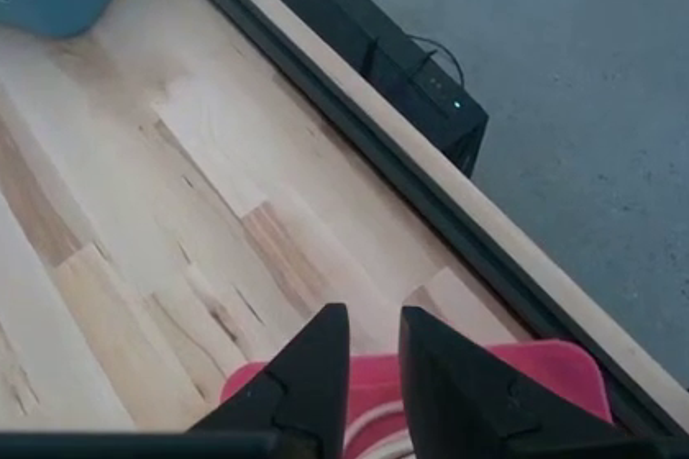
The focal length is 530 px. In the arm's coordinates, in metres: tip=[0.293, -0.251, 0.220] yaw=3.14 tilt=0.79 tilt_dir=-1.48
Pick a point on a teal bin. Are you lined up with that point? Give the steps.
Teal bin: pixel (51, 4)
Spot straight below the gripper: (378, 417)
Gap right in the picture: about -0.244 m
Gap up in the picture: about 0.310 m
Picture right, in the arm's axes = (cos(yaw), sin(yaw)) = (cos(3.14), sin(3.14)) = (-1.000, 0.002)
Picture up, in the arm's axes = (-sin(yaw), cos(yaw)) = (-0.002, -1.000)
Move = gap right * picture right + gap up * picture up = -0.244 * (-1.000, 0.002) + 0.310 * (-0.002, -1.000) = (0.243, -0.310) m
Target = tip + move = (0.293, -0.251) + (0.243, -0.310) = (0.536, -0.561) m
Length of the move = sqrt(0.243^2 + (-0.310)^2) = 0.394 m
Lined up (within 0.02 m)? 0.394 >= 0.02, so no
